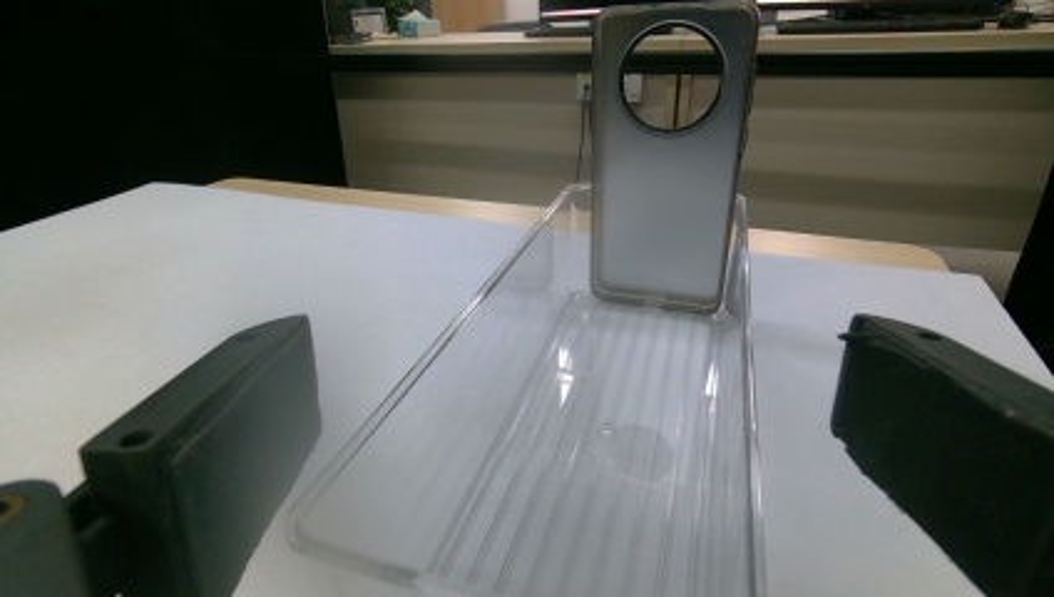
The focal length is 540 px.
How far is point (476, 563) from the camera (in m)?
0.185
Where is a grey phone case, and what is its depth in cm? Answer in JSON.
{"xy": [672, 155], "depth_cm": 28.8}
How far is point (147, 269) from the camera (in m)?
0.412
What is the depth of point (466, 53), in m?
1.121
